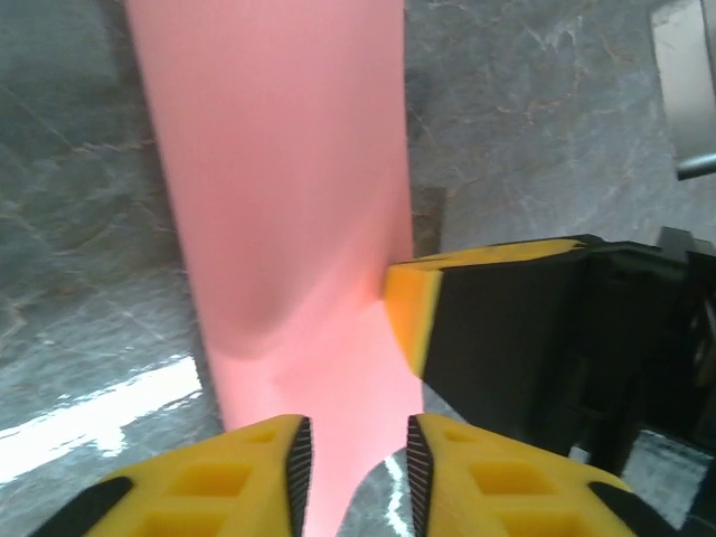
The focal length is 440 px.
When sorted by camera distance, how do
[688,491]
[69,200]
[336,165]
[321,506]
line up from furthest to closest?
[321,506] > [336,165] > [69,200] > [688,491]

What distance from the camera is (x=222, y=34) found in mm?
110

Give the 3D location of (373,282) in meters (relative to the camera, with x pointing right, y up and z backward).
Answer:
(0.007, -0.005, -0.158)

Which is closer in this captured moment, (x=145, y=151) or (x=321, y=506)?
(x=145, y=151)

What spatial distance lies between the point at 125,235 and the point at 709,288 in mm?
144

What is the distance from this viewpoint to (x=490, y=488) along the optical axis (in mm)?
71

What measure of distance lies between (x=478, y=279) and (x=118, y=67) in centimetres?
10.3

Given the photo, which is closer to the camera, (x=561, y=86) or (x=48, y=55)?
(x=48, y=55)

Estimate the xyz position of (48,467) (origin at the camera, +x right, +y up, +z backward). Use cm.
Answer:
(-8.2, -5.3, -11.7)

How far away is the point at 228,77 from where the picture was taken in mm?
113

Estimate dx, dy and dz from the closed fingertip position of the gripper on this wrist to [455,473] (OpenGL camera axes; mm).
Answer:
(14, 4, 28)

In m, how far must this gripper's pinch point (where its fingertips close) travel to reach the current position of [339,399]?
0.073

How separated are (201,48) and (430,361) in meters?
0.105

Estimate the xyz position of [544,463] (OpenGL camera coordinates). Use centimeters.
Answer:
(3.0, -3.0, -6.8)

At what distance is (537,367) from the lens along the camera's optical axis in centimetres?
11.3

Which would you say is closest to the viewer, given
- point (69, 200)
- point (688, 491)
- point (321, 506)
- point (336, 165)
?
point (688, 491)

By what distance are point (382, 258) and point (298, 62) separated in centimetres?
6.9

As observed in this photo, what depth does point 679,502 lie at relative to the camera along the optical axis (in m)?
0.079

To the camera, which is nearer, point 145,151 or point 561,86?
point 145,151

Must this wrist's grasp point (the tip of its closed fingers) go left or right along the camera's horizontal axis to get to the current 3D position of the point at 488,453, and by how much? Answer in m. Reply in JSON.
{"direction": "right", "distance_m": 0.021}

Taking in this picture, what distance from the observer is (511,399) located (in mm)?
118

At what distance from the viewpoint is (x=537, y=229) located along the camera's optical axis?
205mm

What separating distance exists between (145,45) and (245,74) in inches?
0.95

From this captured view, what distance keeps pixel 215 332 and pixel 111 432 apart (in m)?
0.040

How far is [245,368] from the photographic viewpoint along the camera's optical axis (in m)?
0.138

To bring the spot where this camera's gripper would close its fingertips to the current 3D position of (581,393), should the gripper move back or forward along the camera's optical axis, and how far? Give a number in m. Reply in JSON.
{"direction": "forward", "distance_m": 0.018}

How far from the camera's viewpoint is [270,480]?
0.064 meters
